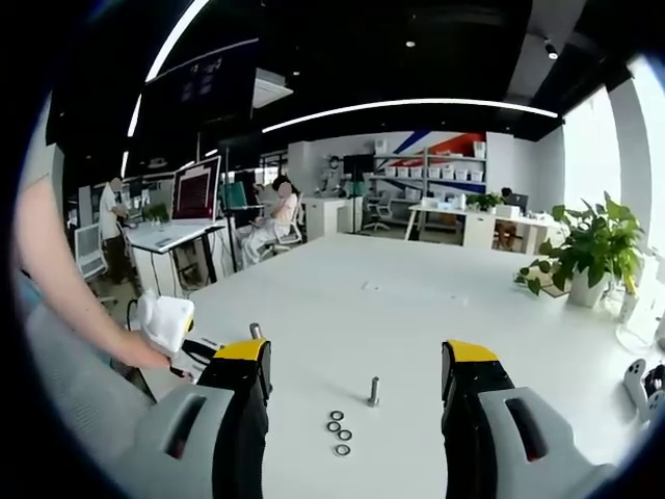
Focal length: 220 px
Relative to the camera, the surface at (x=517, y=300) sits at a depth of 472 mm.
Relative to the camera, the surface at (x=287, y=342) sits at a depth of 380 mm.
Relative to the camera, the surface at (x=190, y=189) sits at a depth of 693 mm.
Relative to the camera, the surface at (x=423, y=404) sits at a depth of 238 mm.
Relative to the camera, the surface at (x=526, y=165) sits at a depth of 3588 mm.
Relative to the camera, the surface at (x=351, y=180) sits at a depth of 4405 mm.
